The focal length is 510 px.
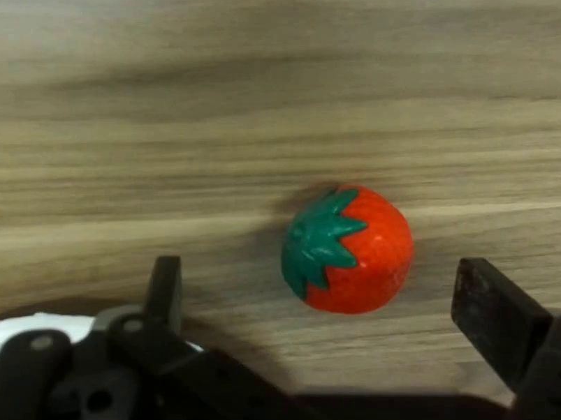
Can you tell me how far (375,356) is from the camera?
0.238m

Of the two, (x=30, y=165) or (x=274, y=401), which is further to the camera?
(x=30, y=165)

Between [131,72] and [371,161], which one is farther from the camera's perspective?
[371,161]

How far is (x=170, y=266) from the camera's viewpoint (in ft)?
0.471

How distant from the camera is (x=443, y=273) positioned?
0.222 m

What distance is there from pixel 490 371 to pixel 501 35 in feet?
0.495

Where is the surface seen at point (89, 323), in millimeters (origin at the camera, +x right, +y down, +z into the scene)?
(-74, 44, 190)

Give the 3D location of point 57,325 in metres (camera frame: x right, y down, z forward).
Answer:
(-0.086, 0.045, 0.190)

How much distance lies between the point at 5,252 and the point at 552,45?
0.705 feet

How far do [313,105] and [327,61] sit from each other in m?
0.016

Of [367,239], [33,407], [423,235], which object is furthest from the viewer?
[423,235]

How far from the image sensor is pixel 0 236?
0.630ft

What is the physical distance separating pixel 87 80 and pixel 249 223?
80 millimetres

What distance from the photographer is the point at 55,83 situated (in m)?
0.170

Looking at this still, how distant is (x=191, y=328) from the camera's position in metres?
0.221

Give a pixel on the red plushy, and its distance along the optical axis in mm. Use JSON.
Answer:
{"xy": [374, 265], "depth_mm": 167}

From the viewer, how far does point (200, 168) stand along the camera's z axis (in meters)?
0.190

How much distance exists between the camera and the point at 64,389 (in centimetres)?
9.9
